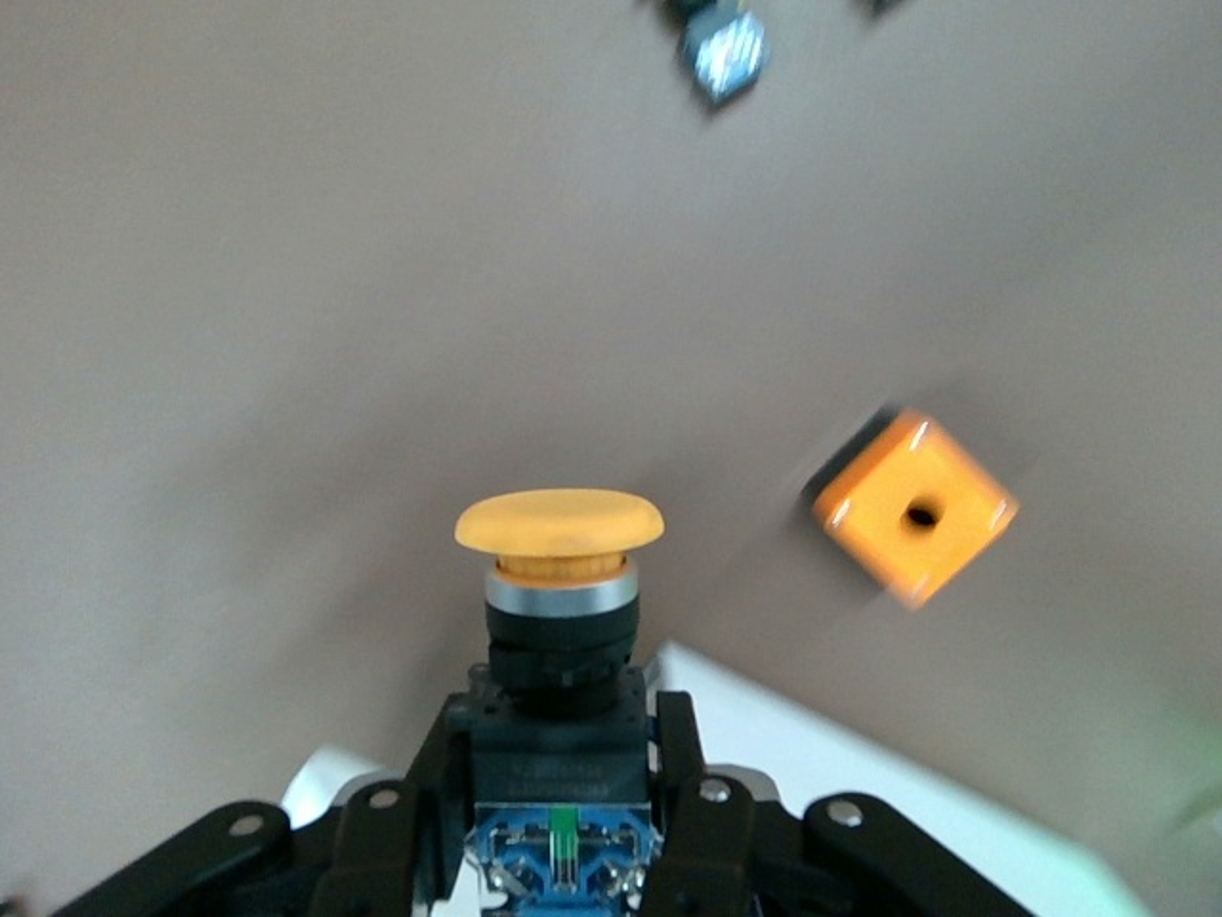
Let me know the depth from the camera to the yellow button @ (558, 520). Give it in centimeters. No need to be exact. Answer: About 14 centimeters from the camera.
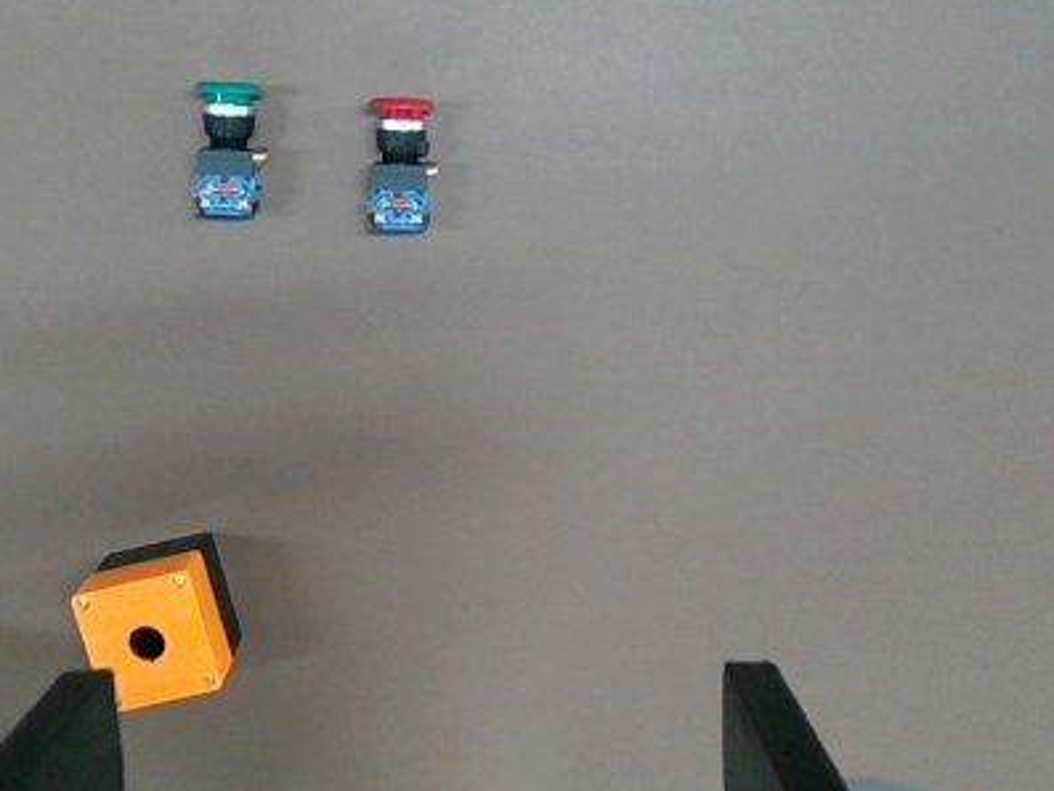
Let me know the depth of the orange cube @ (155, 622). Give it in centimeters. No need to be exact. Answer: About 61 centimeters from the camera.
